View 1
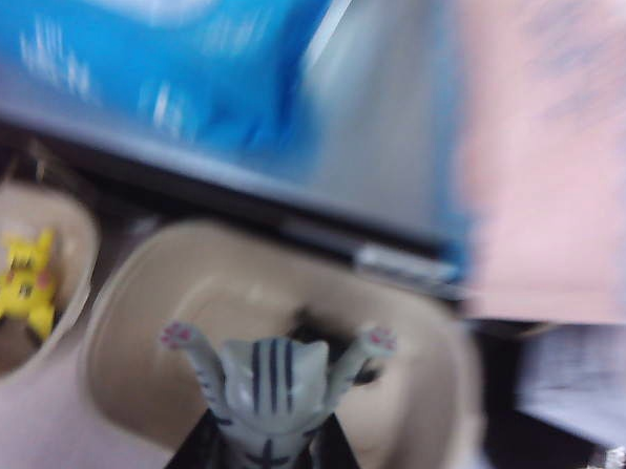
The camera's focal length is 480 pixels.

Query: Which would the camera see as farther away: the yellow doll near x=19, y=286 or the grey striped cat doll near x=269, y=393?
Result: The yellow doll.
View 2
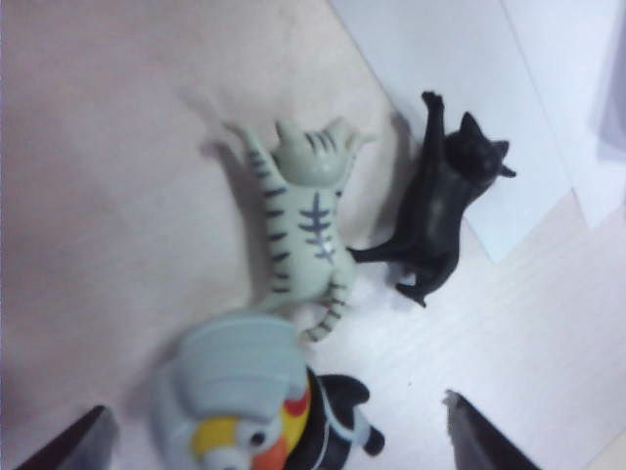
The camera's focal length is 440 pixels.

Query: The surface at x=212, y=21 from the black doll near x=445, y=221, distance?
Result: 8.0 centimeters.
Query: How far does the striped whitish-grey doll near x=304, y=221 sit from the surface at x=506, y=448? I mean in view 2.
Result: 6.4 centimeters.
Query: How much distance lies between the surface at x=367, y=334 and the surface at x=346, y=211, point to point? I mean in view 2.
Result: 3.8 centimeters.
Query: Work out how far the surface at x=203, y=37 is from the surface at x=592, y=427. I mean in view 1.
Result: 21.9 centimeters.
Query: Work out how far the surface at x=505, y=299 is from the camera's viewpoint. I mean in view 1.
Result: 13.6 centimeters.
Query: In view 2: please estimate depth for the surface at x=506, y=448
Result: 7.8 centimeters.
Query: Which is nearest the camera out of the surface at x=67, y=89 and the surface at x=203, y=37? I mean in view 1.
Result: The surface at x=203, y=37.
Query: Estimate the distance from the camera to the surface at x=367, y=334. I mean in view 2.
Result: 13.5 centimeters.
